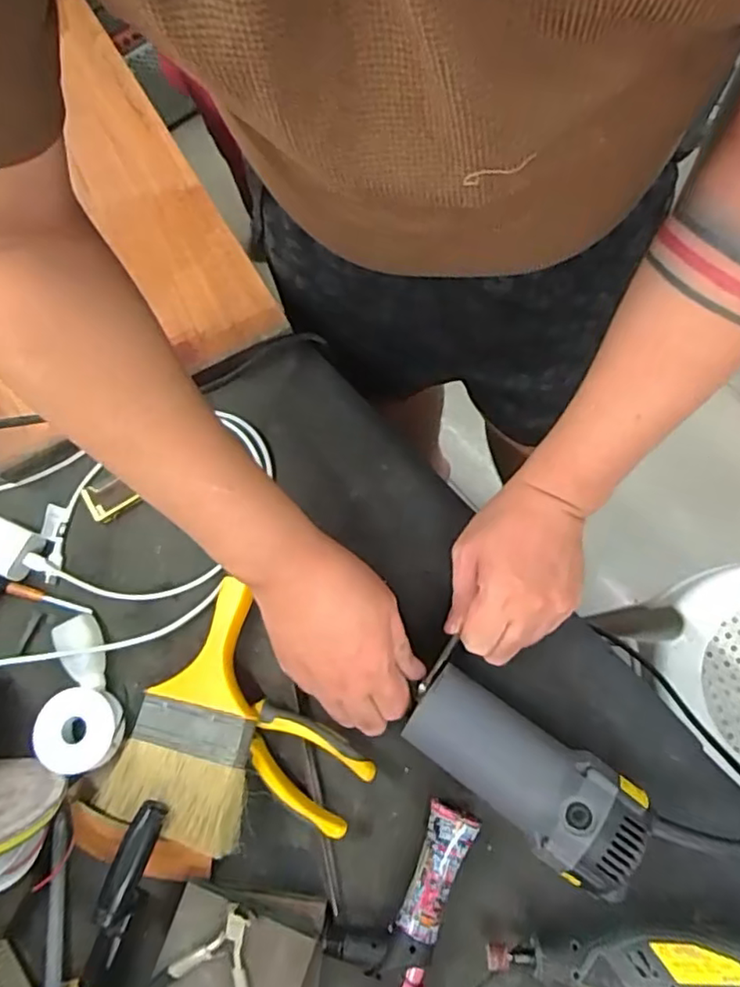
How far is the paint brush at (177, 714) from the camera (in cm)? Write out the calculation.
Opposite edges: (243, 585), (125, 822)
True size across the line of sight ≈ 20.4 cm
Size in pixels = √((243 - 125)² + (822 - 585)²) = 265 px
Focal length ≈ 620 px
Distance = focal length × true size / size in pixels = 620 × 20.4 / 265 = 47.7 cm
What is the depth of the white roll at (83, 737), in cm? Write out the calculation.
Opposite edges: (31, 733), (124, 733)
True size across the line of sight ≈ 7.2 cm
Size in pixels = 124 - 31 = 93 px
Distance = focal length × true size / size in pixels = 620 × 7.2 / 93 = 48.0 cm
